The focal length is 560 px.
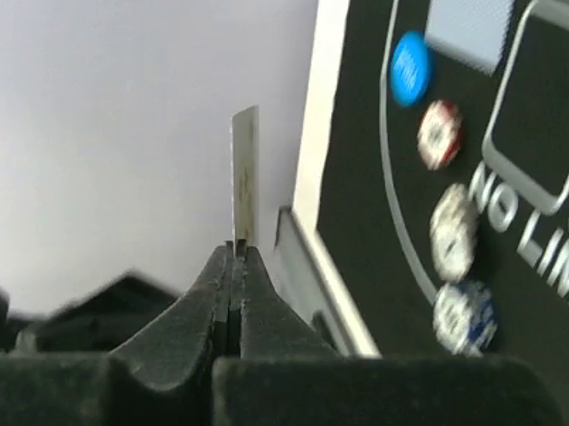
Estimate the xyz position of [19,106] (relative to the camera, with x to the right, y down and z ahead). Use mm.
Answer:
(-315, -126, 639)

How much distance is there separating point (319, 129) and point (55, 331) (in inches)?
15.06

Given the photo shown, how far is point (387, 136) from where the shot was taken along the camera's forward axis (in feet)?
1.555

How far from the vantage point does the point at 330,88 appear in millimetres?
596

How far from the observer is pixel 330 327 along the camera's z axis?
2.167 feet

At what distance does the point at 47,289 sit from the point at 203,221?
25.0 cm

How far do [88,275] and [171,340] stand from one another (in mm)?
779

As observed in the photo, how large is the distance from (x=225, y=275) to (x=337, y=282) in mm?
512

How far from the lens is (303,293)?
2.465ft

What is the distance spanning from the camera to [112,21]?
0.610 metres

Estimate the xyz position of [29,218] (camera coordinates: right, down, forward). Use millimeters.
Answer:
(-342, 8, 729)

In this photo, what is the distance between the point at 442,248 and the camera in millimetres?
373

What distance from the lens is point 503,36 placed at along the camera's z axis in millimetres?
319

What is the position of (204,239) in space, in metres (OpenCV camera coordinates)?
(-0.120, 0.039, 0.830)

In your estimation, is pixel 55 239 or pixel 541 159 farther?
pixel 55 239

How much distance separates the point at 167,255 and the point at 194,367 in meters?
0.776

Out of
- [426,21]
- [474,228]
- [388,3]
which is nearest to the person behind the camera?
[474,228]

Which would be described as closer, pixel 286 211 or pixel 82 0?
pixel 82 0

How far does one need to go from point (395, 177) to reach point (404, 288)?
0.092 meters

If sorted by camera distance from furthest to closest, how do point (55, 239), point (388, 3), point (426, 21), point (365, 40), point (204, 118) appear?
point (55, 239) → point (204, 118) → point (365, 40) → point (388, 3) → point (426, 21)

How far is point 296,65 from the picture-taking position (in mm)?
698

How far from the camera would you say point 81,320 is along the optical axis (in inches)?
14.49

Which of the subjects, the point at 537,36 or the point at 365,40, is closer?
the point at 537,36
